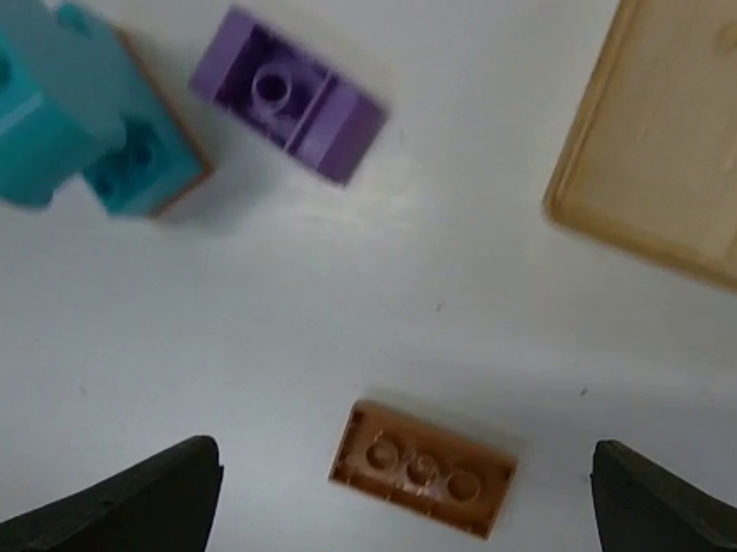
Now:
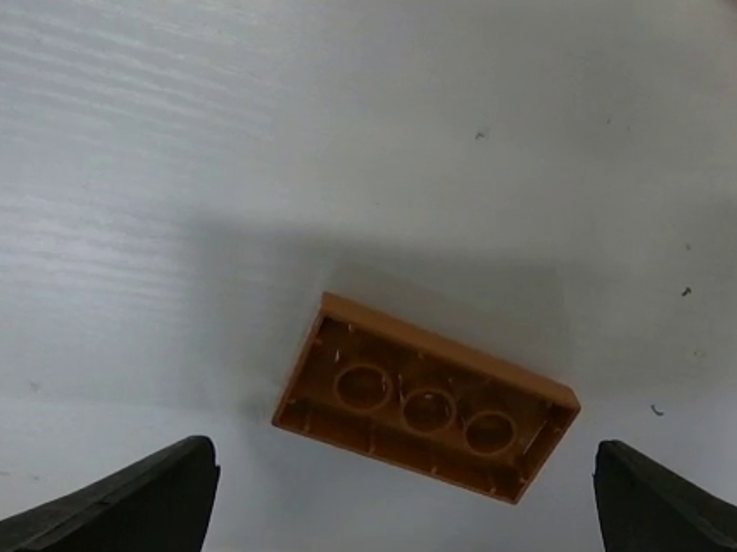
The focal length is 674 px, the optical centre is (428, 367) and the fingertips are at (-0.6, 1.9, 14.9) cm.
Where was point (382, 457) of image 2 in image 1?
[394, 501]
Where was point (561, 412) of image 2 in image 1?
[509, 471]
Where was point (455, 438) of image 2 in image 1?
[441, 490]
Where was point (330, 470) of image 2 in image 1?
[365, 519]
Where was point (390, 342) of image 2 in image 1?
[398, 427]
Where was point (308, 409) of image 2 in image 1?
[349, 470]
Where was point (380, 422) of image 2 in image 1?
[394, 480]
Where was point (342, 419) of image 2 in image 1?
[370, 478]
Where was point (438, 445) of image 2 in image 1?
[432, 498]
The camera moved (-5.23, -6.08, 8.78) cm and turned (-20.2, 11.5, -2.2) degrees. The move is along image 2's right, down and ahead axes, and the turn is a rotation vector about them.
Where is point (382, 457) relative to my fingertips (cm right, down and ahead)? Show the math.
Same point in image 1: (394, 501)
Lens distortion: small
With the camera's turn undone = (394, 501) rotated by (20.2, -11.5, 2.2) degrees = (254, 256)
Shift in y = 256 - 457 = -201 px
Pixels from centre = 256 - 367 = -111 px
Depth = (focal length * move down - pixels from centre * move ahead) / shift = (674 * (-6.08) - (-111) * 8.78) / (-201) = (-4097.92 - (-974.58)) / (-201) = -3123.34 / (-201) = 15.5 cm
Right of the camera = (x - centre x) * depth / focal length = (382 - 428) * 15.5 / 674 = -1.1 cm
Down from the camera = (y - centre y) * depth / focal length = (457 - 367) * 15.5 / 674 = 2.1 cm
From the fingertips = (right, down, depth) - fingertips = (-1.1, 2.1, 15.5) - (-0.6, 1.9, 14.9) = (-0.5, 0.2, 0.6) cm
Is that point where the fingertips would close? yes
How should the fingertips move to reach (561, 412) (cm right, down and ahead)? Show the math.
Same point in image 1: (509, 471)
Lens distortion: small
With the camera's turn undone = (509, 471) rotated by (20.2, -11.5, 2.2) degrees = (372, 230)
Shift in x = 372 - 561 = -189 px
Pixels from centre = 372 - 428 = -56 px
Depth = (focal length * move right - pixels from centre * move ahead) / shift = (674 * (-5.23) - (-56) * 8.78) / (-189) = (-3525.02 - (-491.68)) / (-189) = -3033.34 / (-189) = 16.0 cm
Right of the camera = (x - centre x) * depth / focal length = (561 - 428) * 16.0 / 674 = 3.2 cm
Down from the camera = (y - centre y) * depth / focal length = (412 - 367) * 16.0 / 674 = 1.1 cm
From the fingertips = (right, down, depth) - fingertips = (3.2, 1.1, 16.0) - (-0.6, 1.9, 14.9) = (3.8, -0.8, 1.1) cm
Is that point where the fingertips would close? maybe
